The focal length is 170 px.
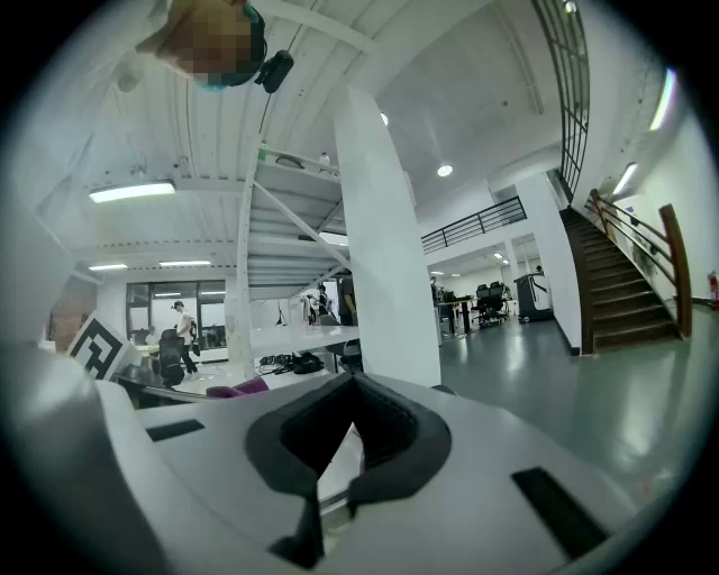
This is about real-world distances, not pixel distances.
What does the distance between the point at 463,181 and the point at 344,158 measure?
6019 millimetres

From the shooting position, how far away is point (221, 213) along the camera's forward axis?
2299 mm

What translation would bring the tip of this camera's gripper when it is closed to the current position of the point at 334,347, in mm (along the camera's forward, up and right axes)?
(1532, -521, -200)

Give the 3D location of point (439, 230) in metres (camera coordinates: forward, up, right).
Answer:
(5.668, 2.183, 3.110)

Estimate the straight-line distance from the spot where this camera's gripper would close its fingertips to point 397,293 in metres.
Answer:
0.471

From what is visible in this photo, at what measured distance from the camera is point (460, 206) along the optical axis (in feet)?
16.152

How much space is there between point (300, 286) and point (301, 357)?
0.692 m

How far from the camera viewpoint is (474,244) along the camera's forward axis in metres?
4.769

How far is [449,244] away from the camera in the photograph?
5512mm

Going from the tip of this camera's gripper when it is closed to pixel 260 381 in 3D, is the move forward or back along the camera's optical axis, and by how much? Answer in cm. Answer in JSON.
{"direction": "forward", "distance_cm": 6.7}

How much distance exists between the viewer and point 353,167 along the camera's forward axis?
692 mm

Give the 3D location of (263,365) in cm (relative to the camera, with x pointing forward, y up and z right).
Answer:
(150.0, -75.5, -91.5)

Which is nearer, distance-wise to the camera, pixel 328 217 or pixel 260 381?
pixel 260 381

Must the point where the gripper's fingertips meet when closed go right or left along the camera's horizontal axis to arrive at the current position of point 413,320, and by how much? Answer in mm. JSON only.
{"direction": "right", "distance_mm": 216}

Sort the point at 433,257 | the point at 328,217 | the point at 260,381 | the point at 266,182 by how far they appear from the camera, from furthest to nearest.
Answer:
the point at 433,257 → the point at 328,217 → the point at 266,182 → the point at 260,381

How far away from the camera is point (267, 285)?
1411mm

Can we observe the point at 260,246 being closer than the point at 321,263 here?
Yes

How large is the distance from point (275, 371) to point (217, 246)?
11.110 feet

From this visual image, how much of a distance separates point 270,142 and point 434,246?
6087mm

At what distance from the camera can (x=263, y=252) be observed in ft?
2.397

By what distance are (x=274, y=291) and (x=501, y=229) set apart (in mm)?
6044

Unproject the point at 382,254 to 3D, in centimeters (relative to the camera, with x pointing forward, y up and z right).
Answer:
(57.8, 12.5, 9.5)

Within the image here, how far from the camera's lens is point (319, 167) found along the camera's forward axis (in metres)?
0.812

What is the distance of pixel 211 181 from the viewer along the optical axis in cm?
153.2

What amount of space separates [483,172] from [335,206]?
234.14 inches

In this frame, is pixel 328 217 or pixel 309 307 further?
pixel 309 307

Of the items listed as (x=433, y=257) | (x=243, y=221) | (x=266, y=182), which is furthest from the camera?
(x=433, y=257)
